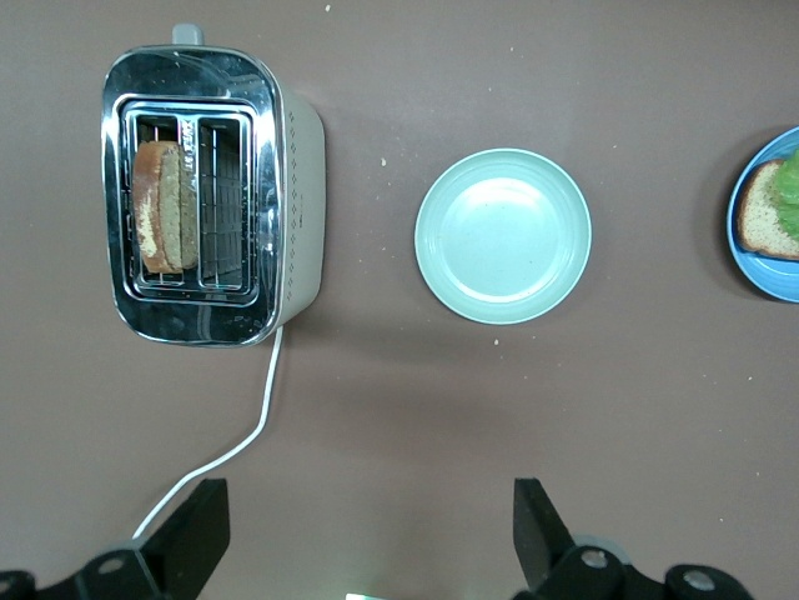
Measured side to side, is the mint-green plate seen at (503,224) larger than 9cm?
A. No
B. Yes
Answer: B
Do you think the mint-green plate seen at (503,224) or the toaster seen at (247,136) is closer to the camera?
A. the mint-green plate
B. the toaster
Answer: B
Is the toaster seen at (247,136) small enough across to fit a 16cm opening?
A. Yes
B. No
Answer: B
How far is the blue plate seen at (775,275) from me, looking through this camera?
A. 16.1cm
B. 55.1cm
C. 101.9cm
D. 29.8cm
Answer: B
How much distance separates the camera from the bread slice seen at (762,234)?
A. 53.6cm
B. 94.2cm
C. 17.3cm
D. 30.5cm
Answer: A
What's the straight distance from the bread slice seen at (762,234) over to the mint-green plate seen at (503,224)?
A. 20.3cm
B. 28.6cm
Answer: B
